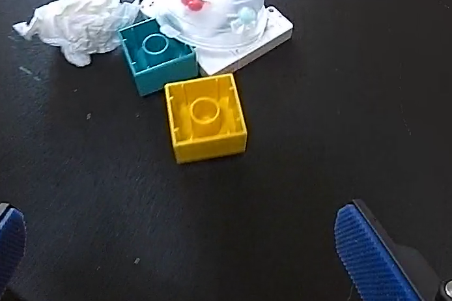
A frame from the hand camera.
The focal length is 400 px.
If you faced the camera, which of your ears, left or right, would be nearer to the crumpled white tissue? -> right
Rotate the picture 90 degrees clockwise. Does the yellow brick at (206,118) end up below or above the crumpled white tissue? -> below
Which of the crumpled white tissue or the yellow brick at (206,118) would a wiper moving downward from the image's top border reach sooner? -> the crumpled white tissue
